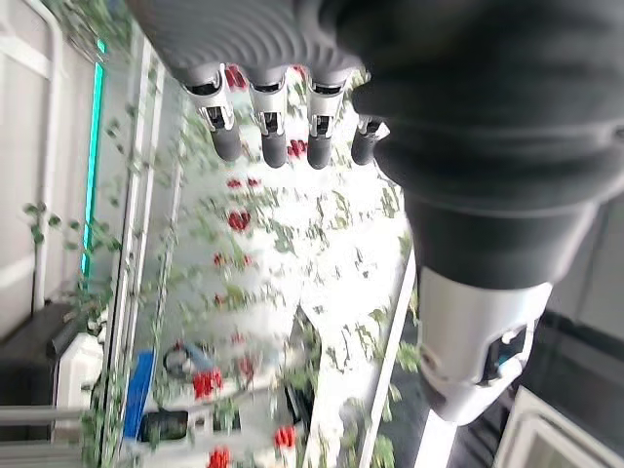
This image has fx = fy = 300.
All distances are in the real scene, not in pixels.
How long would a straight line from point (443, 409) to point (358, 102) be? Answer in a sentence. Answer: The segment joining point (443, 409) and point (358, 102) has a length of 111 millimetres.
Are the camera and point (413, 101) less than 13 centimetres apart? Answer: yes
